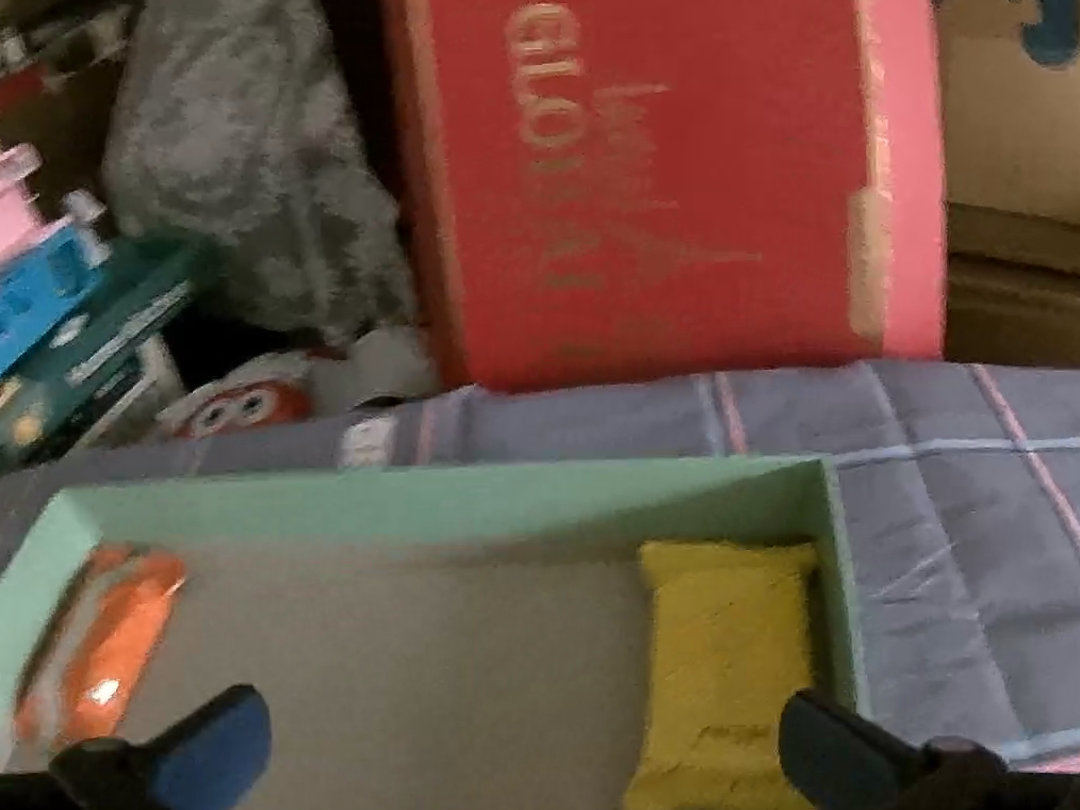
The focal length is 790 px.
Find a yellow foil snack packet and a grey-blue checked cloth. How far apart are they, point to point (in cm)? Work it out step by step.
Yellow foil snack packet: at (727, 680), depth ≈ 26.5 cm
Grey-blue checked cloth: at (1056, 568), depth ≈ 28.6 cm
Offset in the image plane ≈ 16.3 cm
Depth offset = 28.6 - 26.5 = 2.1 cm
Straight-line distance = sqrt(offset in the image plane^2 + depth offset^2) = sqrt(16.3^2 + 2.1^2) = 16.4 cm
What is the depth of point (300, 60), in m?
0.77
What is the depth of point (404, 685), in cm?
31.5
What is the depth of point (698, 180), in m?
0.43
